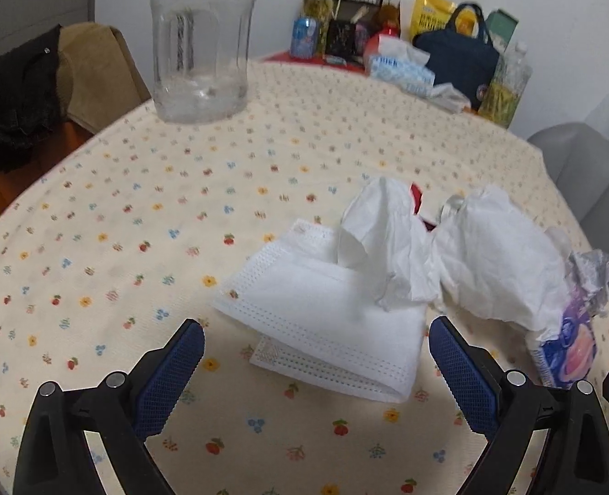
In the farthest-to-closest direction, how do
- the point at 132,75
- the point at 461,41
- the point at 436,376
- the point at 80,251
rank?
the point at 461,41 → the point at 132,75 → the point at 80,251 → the point at 436,376

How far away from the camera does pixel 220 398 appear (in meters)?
0.111

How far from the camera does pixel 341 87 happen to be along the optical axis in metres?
0.435

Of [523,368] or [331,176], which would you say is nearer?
[523,368]

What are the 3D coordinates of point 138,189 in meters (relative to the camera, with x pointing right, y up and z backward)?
(-0.135, 0.046, -0.197)

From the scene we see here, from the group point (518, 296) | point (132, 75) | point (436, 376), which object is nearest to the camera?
point (518, 296)

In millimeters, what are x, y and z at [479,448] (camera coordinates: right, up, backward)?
(90, -108, -98)

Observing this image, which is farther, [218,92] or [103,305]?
[218,92]

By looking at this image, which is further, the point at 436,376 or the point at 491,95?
the point at 491,95

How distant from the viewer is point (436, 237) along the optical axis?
5.73 inches

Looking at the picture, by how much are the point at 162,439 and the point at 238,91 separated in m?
0.338

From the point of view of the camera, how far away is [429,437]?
4.15 inches

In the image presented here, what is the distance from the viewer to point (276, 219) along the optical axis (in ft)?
0.630

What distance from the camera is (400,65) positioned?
0.468 metres

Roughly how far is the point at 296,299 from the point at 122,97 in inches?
19.06

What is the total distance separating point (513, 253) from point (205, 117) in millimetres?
313

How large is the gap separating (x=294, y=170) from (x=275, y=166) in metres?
0.017

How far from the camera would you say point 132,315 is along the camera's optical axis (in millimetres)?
129

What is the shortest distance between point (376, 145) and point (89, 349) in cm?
31.2

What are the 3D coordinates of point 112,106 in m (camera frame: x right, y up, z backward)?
(-0.335, 0.240, -0.358)

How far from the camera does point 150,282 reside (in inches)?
5.70

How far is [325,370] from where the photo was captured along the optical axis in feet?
0.418

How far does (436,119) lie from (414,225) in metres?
0.389
